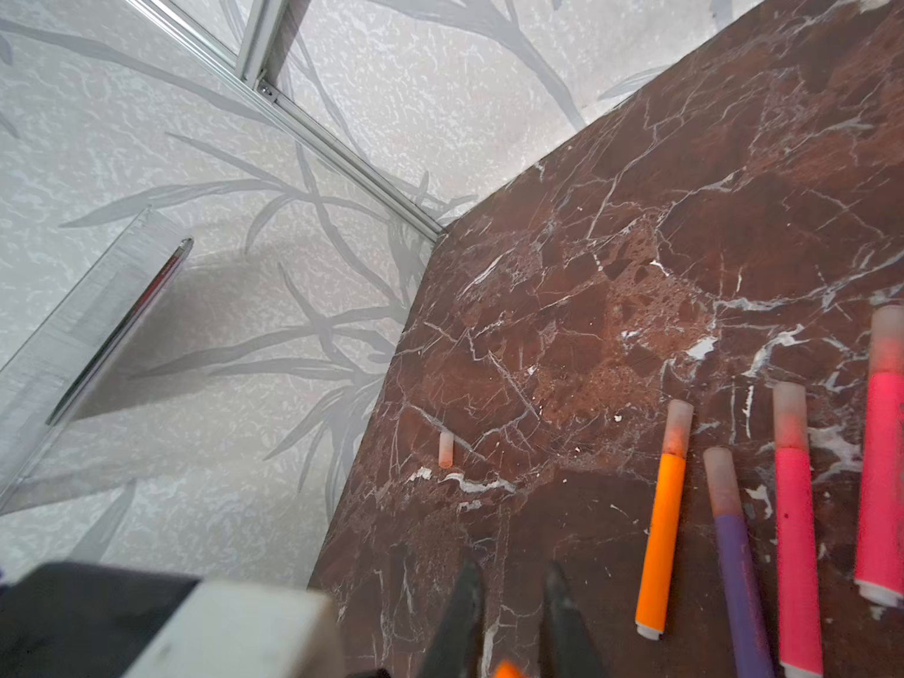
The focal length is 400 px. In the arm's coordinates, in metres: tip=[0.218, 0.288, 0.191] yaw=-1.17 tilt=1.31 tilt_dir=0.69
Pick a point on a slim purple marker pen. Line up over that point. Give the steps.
Slim purple marker pen: pixel (741, 590)
Where the gripper would land: (768, 645)
Error right in the image ≈ -0.003 m
Error up in the image ≈ 0.021 m
Image right, in the arm's axes = (cos(yaw), sin(yaw)) = (cos(-1.17), sin(-1.17)) = (0.390, -0.921)
Image up, in the arm's axes = (-sin(yaw), cos(yaw)) = (0.921, 0.390)
Move = error right · image right + error up · image up = -0.003 · (0.390, -0.921) + 0.021 · (0.921, 0.390) = (0.018, 0.011) m
Target = tip + move = (0.218, 0.288) + (0.018, 0.011) = (0.236, 0.299) m
Length of the move = √(0.018² + 0.011²) = 0.021 m
Lined up to begin with (within 0.02 m)? 0.021 ≥ 0.02, so no
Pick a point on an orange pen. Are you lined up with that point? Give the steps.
Orange pen: pixel (679, 425)
Where the gripper would land: (768, 645)
Error right in the image ≈ -0.007 m
Error up in the image ≈ 0.114 m
Image right, in the arm's axes = (cos(yaw), sin(yaw)) = (cos(-1.17), sin(-1.17)) = (0.390, -0.921)
Image up, in the arm's axes = (-sin(yaw), cos(yaw)) = (0.921, 0.390)
Move = error right · image right + error up · image up = -0.007 · (0.390, -0.921) + 0.114 · (0.921, 0.390) = (0.102, 0.051) m
Target = tip + move = (0.218, 0.288) + (0.102, 0.051) = (0.320, 0.339) m
Length of the move = √(0.102² + 0.051²) = 0.114 m
Lined up (within 0.02 m)? 0.114 ≥ 0.02, so no
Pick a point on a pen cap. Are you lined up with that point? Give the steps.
Pen cap: pixel (889, 354)
Where the gripper would land: (768, 645)
Error right in the image ≈ 0.102 m
Error up in the image ≈ 0.103 m
Image right, in the arm's axes = (cos(yaw), sin(yaw)) = (cos(-1.17), sin(-1.17)) = (0.390, -0.921)
Image up, in the arm's axes = (-sin(yaw), cos(yaw)) = (0.921, 0.390)
Move = error right · image right + error up · image up = 0.102 · (0.390, -0.921) + 0.103 · (0.921, 0.390) = (0.135, -0.054) m
Target = tip + move = (0.218, 0.288) + (0.135, -0.054) = (0.353, 0.234) m
Length of the move = √(0.135² + (-0.054)²) = 0.145 m
Lined up (within 0.02 m)? 0.145 ≥ 0.02, so no
